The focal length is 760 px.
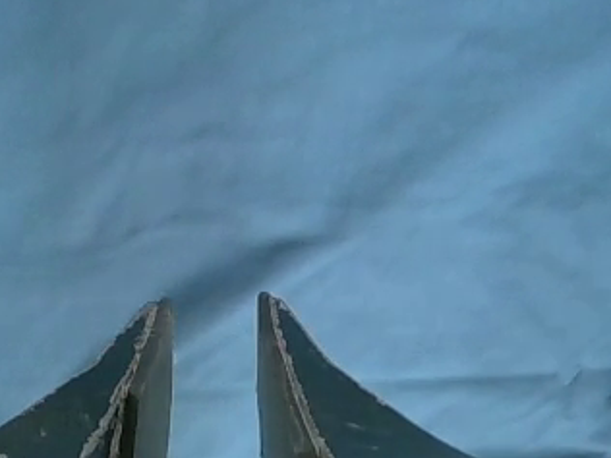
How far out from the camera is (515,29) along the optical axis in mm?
262

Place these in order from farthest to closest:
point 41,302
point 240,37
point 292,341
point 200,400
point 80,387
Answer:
1. point 200,400
2. point 41,302
3. point 240,37
4. point 292,341
5. point 80,387

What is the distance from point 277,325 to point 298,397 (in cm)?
2.9

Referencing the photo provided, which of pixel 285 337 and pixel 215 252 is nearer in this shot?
pixel 285 337

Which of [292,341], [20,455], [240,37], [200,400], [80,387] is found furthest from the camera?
[200,400]

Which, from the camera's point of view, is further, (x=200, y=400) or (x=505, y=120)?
(x=200, y=400)

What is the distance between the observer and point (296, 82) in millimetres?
245

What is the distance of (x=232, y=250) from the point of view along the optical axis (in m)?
0.272

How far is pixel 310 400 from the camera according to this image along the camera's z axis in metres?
0.093

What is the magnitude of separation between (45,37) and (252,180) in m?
0.085

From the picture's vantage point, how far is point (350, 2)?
0.237 meters

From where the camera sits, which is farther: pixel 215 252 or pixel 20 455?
pixel 215 252

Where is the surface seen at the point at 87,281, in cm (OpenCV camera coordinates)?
(-7.5, 1.8, 25.7)

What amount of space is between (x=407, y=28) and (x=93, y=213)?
0.118 m

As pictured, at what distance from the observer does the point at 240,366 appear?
304 millimetres

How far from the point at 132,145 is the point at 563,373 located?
0.826 ft

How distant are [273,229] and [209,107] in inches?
2.19

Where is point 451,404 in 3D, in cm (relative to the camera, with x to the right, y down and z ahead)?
(6.7, 8.3, 36.7)

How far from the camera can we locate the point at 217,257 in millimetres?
272

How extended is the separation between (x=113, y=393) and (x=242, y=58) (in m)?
0.159

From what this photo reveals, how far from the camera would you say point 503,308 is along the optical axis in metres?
0.342

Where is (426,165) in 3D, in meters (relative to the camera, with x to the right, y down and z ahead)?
(0.043, -0.023, 0.282)

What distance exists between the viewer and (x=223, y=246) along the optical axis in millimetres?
270
